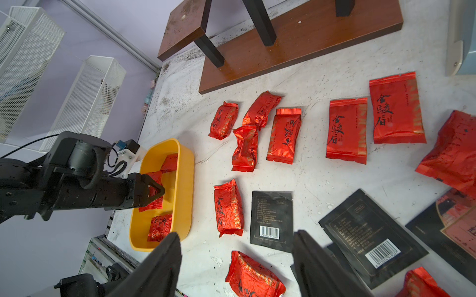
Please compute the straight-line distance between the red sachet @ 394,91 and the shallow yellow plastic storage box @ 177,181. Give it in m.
0.421 metres.
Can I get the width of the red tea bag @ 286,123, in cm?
5.1 centimetres.
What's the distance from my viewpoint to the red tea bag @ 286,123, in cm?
33.0 centimetres.
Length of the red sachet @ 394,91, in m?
0.104 metres.
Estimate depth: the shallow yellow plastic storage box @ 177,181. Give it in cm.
37.8 centimetres.
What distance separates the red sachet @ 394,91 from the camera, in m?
0.254 metres.
